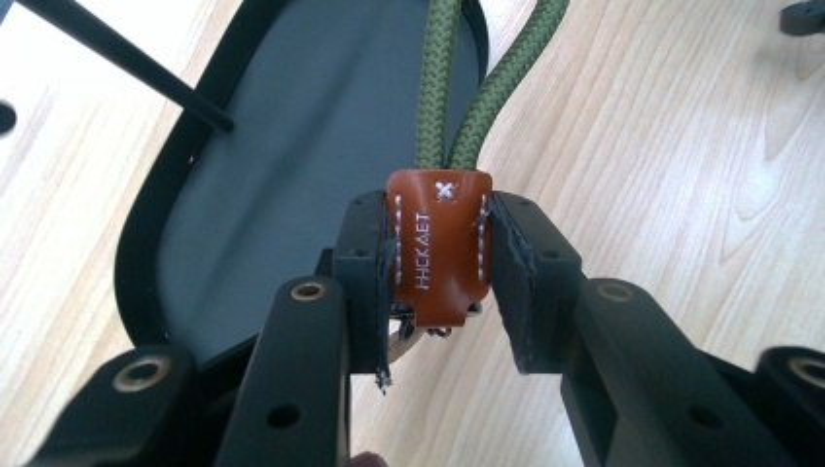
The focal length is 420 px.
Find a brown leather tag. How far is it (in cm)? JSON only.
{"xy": [436, 199], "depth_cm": 9.4}
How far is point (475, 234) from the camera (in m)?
0.097
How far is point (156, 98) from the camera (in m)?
0.277
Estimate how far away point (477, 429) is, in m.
0.264
